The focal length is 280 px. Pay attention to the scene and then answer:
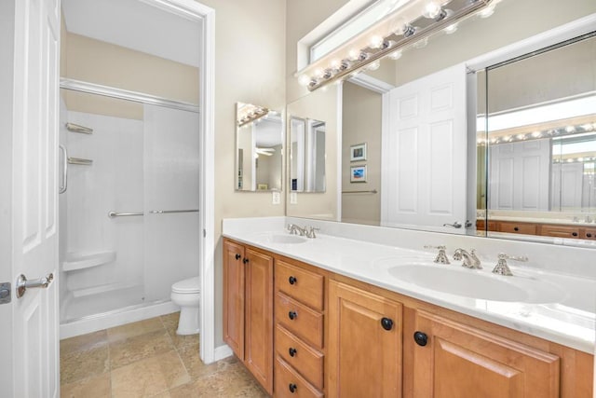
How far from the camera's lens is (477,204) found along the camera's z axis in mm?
1220

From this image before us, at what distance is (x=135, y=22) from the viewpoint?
2268 mm

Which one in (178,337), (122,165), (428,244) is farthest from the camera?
(122,165)

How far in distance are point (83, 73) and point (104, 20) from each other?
19.3 inches

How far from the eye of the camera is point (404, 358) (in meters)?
0.82

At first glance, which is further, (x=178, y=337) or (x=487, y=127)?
(x=178, y=337)

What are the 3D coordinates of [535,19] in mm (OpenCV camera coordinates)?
(912, -692, 1060)

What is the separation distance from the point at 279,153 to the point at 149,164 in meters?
1.40

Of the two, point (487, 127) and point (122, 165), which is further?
point (122, 165)

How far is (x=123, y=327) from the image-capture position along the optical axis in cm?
238

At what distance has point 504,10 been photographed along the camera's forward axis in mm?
1145

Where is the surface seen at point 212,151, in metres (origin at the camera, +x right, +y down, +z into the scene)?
(-0.58, -0.33, 1.89)

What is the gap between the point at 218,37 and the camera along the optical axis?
1.92 m

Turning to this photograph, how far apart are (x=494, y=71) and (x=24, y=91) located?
1.72 meters

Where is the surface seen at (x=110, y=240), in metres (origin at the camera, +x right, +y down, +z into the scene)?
(-1.76, 0.39, 2.59)

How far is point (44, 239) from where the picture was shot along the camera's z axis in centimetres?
107

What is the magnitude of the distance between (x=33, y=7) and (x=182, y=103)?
197 cm

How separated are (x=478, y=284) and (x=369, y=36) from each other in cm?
141

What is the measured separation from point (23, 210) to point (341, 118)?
1656 mm

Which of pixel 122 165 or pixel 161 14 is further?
pixel 122 165

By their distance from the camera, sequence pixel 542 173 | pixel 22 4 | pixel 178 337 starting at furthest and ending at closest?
1. pixel 178 337
2. pixel 542 173
3. pixel 22 4

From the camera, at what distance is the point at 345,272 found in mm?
1001

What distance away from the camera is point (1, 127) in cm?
74
